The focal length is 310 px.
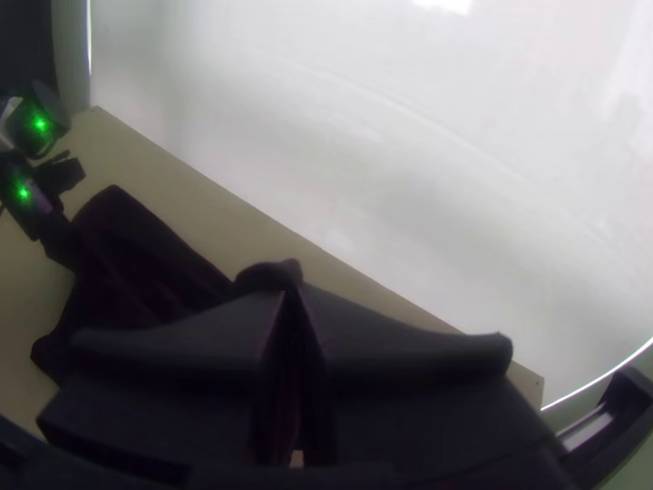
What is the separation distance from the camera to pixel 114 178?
18.82 inches

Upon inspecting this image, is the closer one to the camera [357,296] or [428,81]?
[428,81]

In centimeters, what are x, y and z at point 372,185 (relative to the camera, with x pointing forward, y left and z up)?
(53.5, -8.1, 10.2)

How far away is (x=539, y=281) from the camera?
1.564ft

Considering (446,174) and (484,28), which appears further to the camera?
(446,174)

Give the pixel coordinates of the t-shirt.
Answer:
(270, 274)

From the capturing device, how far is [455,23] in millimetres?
310

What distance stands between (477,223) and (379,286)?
0.20 m

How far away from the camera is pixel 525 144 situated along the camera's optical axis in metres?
0.36

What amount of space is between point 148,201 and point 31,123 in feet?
0.97

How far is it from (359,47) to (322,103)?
0.393 ft

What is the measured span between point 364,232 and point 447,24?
402 millimetres

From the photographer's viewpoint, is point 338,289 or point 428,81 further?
point 338,289

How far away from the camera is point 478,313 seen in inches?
23.07

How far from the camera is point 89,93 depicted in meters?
0.85

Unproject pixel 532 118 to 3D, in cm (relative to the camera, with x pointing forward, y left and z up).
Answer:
(33.8, -29.4, 16.2)

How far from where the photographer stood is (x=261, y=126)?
22.33 inches

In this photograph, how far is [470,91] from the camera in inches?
14.26
